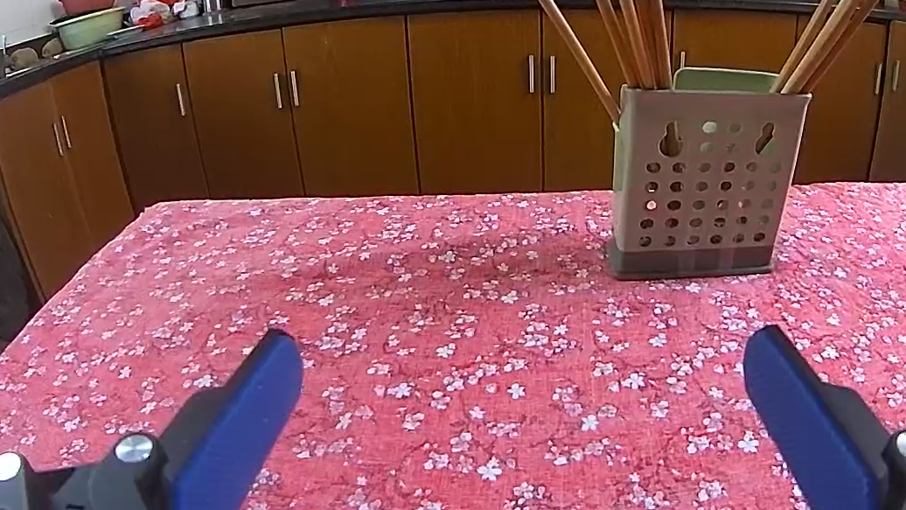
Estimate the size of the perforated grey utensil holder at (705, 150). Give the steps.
Physical size: about 15.6 cm
Edge pixels: (701, 274), (716, 69)
Apparent size = sqrt((716 - 701)^2 + (274 - 69)^2) = 206 px
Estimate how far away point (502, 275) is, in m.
0.396
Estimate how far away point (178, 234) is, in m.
0.440
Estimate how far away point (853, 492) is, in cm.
6.2
